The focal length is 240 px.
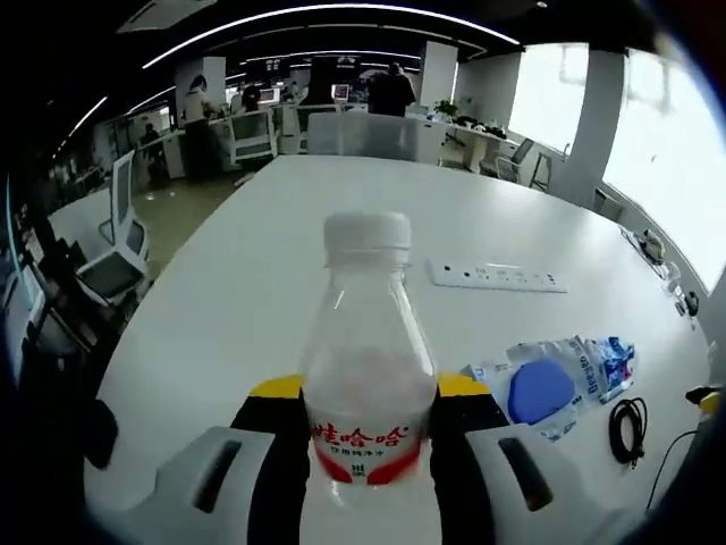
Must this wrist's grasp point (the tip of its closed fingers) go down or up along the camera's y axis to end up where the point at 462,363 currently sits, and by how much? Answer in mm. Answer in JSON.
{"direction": "down", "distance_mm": 54}

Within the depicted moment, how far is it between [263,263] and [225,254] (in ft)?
0.27

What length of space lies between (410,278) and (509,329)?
159mm

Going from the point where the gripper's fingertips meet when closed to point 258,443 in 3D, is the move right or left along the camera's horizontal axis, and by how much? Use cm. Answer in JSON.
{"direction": "left", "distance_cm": 3.3}

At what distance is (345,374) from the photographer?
77 millimetres

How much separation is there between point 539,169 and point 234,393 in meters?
3.34

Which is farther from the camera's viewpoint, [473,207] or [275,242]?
[473,207]

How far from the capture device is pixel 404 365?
7.8 centimetres

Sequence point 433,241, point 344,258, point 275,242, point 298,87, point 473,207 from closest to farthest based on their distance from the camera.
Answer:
1. point 344,258
2. point 275,242
3. point 433,241
4. point 473,207
5. point 298,87

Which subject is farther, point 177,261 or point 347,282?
point 177,261

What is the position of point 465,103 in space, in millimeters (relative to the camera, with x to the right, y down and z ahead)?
(2332, -4052, 4493)

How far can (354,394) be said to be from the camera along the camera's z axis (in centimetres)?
7.5

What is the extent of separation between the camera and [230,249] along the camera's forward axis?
0.35 meters

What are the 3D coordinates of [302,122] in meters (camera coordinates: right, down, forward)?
(-0.621, -1.348, 1.830)

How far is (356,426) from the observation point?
2.91 inches

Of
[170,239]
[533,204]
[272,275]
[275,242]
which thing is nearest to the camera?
[272,275]

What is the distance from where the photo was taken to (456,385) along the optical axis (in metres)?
0.09

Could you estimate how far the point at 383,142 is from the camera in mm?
832

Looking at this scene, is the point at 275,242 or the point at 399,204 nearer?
the point at 275,242

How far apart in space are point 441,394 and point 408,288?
0.781 ft

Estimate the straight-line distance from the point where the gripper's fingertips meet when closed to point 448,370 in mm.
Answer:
149

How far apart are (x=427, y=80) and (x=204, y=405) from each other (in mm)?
6005

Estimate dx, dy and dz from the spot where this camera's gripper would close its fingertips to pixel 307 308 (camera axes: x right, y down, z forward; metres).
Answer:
(-0.073, -0.004, 0.159)

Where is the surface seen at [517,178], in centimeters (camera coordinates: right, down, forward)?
(171.2, -105.4, 225.6)

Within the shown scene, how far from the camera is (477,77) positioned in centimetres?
379.8

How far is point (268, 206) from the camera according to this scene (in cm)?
47.1

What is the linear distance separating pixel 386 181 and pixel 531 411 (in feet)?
1.97
